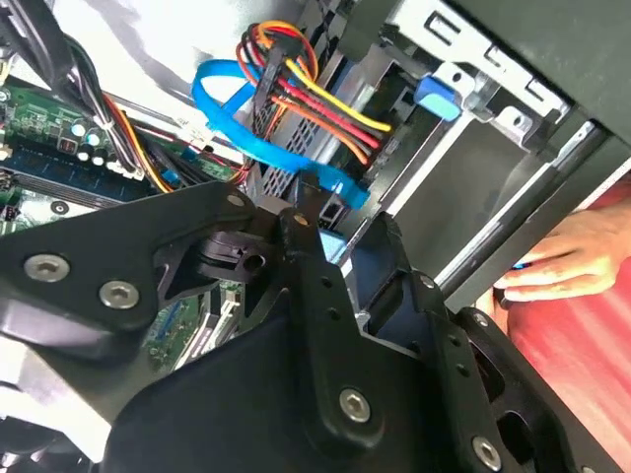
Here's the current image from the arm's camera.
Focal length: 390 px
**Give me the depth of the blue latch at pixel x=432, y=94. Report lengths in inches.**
5.3 inches

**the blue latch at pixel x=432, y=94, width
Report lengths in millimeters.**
11 millimeters

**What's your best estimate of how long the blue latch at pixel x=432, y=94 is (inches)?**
0.7 inches

